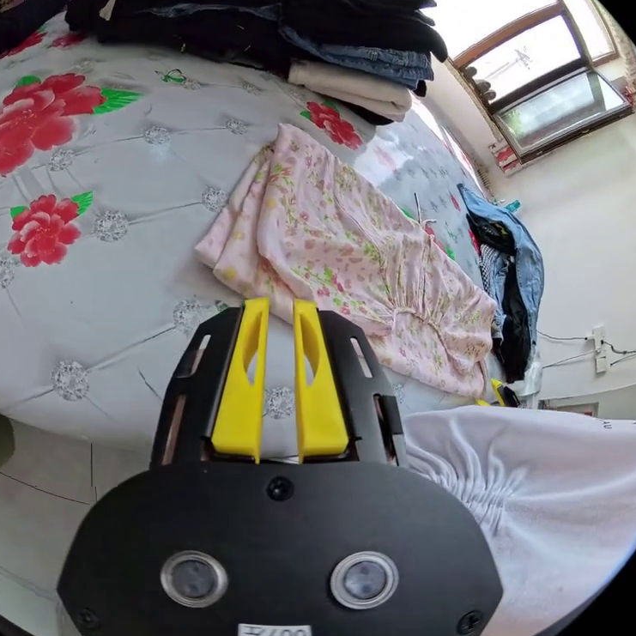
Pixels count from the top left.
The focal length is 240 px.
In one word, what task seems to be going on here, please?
Folding
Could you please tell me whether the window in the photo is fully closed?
No, it's open.
Estimate the camera's range to the bed located at (85, 226). (Unit: meters)
roughly 0.135 m
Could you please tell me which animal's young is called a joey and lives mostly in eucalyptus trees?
The koala has young called joeys and lives mostly in eucalyptus trees.
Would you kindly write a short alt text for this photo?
A black gripper with yellow fingers reaches toward a pink floral garment lying on a flower-patterned surface.
